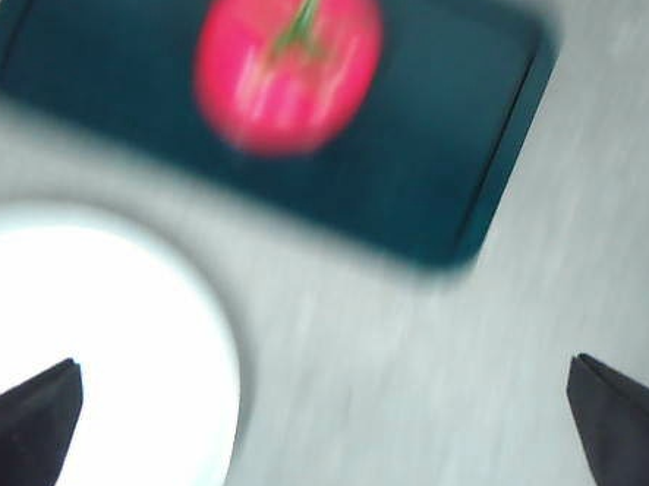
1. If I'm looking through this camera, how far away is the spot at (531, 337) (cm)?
around 35.6cm
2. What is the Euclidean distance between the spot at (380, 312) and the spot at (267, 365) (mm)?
around 64mm
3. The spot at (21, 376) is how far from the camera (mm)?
around 324mm
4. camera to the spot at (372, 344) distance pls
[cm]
around 34.7cm
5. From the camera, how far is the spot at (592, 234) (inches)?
around 14.1in
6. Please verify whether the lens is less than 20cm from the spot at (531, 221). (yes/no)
no
